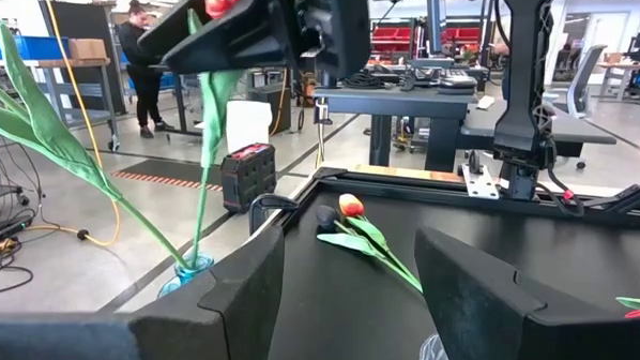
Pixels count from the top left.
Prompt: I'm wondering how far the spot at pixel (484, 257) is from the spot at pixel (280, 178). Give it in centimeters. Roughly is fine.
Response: 309 cm

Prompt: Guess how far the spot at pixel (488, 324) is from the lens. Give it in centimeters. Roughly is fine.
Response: 7 cm

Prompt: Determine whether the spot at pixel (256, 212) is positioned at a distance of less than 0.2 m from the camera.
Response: No

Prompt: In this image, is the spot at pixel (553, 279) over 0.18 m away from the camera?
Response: Yes

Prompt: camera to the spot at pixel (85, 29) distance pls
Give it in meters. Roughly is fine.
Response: 3.79 m

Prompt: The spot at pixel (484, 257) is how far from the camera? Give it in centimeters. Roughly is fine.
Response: 8 cm

